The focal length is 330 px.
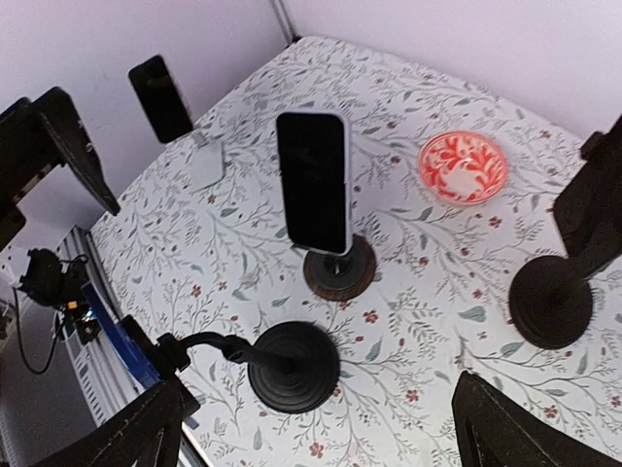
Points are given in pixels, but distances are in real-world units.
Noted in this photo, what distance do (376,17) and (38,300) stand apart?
0.810 meters

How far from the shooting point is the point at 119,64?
54.8 cm

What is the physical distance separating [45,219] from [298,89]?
64.6cm

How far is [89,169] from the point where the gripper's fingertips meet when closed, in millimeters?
161

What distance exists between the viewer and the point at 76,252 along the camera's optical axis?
0.609 metres

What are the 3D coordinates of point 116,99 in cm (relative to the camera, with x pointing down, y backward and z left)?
(-28.2, -58.7, 42.0)

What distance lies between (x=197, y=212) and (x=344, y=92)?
343 mm

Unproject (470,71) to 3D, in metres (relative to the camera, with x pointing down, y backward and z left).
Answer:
(-0.286, -0.499, -0.284)

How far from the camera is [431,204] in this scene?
0.421 metres

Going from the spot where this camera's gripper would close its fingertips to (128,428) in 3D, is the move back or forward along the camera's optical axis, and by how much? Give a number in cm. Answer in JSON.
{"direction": "back", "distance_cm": 3.0}

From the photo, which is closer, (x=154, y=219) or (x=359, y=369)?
(x=359, y=369)

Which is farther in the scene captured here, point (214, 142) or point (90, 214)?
point (90, 214)

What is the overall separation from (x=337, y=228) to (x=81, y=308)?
1.589 ft

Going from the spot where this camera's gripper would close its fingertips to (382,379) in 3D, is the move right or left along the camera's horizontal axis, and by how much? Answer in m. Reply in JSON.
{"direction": "right", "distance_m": 0.076}

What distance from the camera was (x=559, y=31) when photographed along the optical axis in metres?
0.314

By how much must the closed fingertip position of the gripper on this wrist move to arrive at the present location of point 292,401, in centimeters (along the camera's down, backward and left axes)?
(13.8, -24.7, 2.4)

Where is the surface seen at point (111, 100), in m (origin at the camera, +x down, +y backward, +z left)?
(-0.279, -0.580, 0.428)

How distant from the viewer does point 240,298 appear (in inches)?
17.26

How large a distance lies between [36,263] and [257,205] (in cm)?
39.0

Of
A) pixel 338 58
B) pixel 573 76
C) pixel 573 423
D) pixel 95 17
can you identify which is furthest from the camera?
pixel 338 58

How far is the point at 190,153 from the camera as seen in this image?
63.1cm

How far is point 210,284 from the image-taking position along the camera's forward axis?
18.24 inches

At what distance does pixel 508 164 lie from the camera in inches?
16.27

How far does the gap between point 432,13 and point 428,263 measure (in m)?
0.425

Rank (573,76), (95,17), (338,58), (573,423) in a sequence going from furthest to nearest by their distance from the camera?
(338,58)
(95,17)
(573,76)
(573,423)

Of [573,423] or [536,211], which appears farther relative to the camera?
[536,211]

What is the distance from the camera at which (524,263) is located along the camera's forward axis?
1.133 feet
